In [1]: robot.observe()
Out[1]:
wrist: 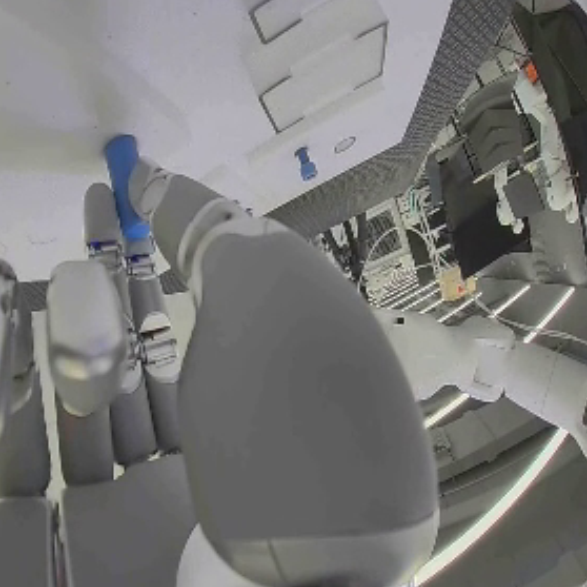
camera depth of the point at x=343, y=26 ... 116 millimeters
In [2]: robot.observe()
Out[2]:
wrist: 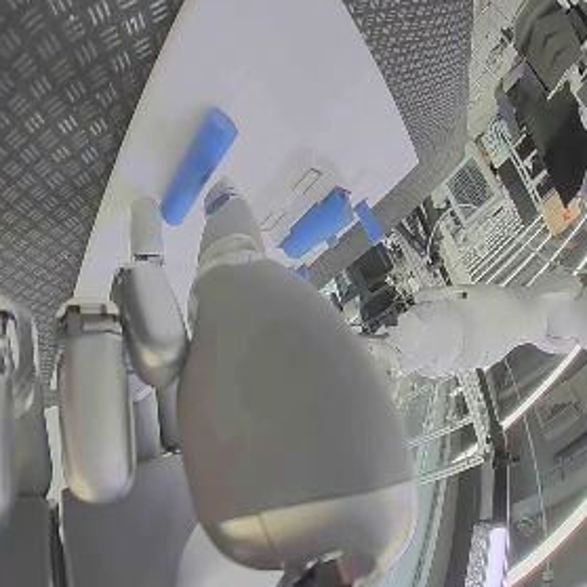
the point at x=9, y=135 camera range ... 56 millimeters
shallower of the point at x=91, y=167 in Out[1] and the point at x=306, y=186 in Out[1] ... the point at x=91, y=167 in Out[1]
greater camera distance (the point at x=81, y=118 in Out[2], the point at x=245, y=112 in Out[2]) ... the point at x=245, y=112 in Out[2]
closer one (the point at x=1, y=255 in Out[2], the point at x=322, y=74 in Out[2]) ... the point at x=1, y=255 in Out[2]
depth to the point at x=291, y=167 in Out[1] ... 252 millimeters
